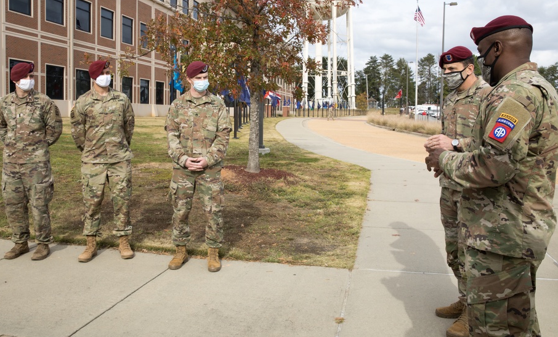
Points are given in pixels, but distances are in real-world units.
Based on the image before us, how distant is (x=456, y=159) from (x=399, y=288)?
2.61 meters

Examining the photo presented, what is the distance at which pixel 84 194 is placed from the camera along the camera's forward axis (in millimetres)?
5601

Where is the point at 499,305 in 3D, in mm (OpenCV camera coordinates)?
(1063, 663, 2507)

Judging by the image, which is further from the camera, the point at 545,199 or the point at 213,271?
the point at 213,271

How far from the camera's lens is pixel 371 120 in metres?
44.6

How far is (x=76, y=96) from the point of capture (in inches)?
1325

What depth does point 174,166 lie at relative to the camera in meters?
5.32

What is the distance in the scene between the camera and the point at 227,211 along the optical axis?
8.01 meters

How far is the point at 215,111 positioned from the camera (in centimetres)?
531

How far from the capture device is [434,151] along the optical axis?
283 cm

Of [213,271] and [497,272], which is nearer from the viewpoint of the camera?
[497,272]

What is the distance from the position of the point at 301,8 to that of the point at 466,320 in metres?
7.54

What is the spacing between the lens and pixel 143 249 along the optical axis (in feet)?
19.8

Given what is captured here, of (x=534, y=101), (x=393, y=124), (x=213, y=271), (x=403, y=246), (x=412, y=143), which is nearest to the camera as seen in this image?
(x=534, y=101)

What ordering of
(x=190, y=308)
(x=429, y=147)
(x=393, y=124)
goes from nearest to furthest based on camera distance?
(x=429, y=147) → (x=190, y=308) → (x=393, y=124)

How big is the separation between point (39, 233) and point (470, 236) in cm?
464

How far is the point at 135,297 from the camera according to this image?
4566 mm

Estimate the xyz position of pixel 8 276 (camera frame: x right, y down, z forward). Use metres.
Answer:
(-2.65, 1.05, 5.01)

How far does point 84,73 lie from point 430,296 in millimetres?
34194

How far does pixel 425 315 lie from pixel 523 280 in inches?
74.5

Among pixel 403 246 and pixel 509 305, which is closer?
pixel 509 305

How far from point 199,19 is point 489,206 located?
819 centimetres

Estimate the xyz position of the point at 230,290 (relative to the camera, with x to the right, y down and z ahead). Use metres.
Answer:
(-0.45, 1.13, 4.77)
